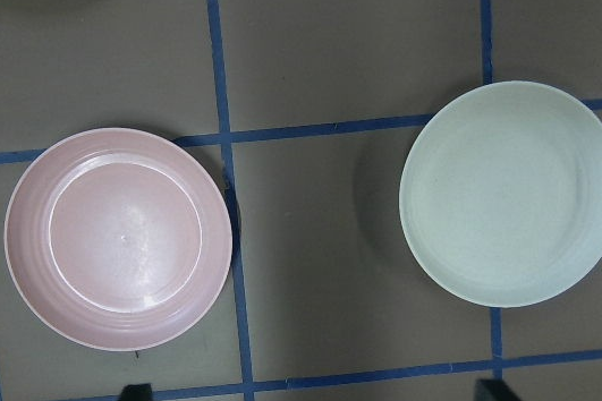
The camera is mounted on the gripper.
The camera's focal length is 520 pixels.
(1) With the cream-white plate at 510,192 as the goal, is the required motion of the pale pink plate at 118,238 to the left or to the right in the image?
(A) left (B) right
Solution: B
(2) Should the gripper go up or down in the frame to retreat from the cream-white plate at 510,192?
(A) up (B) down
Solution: B
